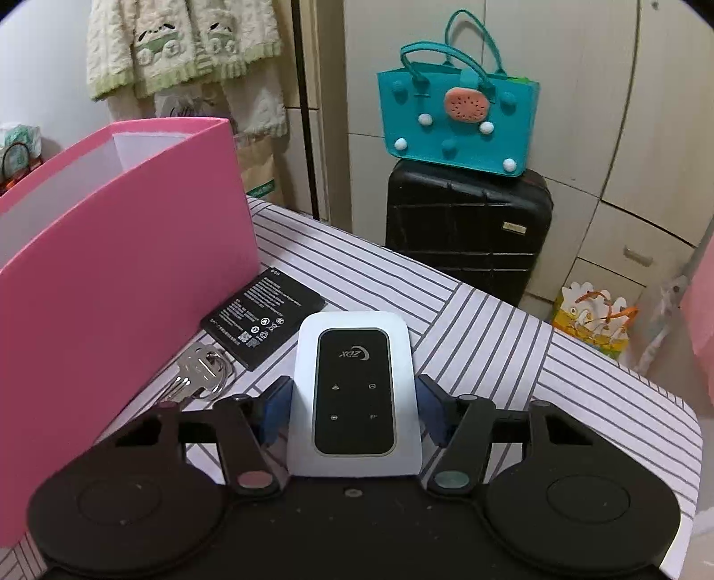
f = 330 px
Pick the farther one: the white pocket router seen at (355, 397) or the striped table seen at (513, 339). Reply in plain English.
In terms of distance to the camera, between the white pocket router seen at (355, 397) and the striped table seen at (513, 339) the larger belongs to the striped table.
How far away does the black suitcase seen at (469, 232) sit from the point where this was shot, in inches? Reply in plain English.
From where the picture was taken, the black suitcase seen at (469, 232) is about 25.5 in away.
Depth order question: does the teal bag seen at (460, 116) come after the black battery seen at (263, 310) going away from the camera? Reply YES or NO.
YES
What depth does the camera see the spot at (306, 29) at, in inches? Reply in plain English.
Relative to the camera, the spot at (306, 29) sits at a depth of 29.6 in.
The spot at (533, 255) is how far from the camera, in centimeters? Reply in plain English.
The spot at (533, 255) is at a depth of 61.8 cm.
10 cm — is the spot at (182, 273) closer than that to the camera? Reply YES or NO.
NO
